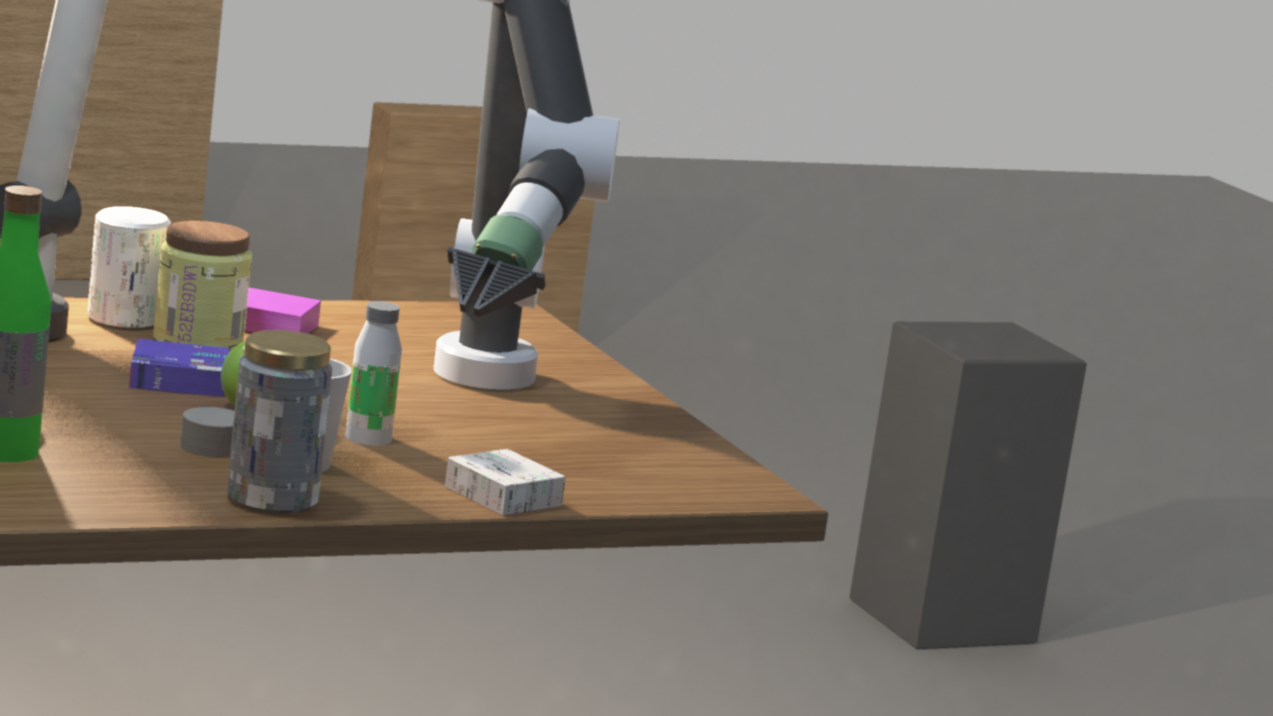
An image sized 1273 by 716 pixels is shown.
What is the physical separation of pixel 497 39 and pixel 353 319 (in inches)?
17.88

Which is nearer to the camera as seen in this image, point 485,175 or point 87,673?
point 485,175

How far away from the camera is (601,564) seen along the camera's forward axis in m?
4.749

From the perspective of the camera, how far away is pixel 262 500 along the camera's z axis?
2.463 m

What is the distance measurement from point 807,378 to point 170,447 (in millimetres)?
3479

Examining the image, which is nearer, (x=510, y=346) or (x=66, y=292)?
(x=510, y=346)

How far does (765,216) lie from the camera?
743.6cm

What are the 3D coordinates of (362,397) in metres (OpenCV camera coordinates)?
(-0.249, 0.036, 2.679)

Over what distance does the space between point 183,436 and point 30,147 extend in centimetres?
38.8

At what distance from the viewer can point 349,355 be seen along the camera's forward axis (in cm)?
296.5

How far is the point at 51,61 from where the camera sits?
2789 millimetres

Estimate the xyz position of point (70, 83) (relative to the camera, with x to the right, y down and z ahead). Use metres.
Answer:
(-0.535, -0.260, 2.793)

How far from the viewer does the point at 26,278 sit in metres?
2.478

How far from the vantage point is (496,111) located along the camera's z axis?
2800 millimetres

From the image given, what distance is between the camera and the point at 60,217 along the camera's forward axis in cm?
284.8

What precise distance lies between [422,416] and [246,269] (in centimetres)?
24.9

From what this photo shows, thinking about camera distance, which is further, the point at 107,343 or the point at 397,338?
the point at 107,343
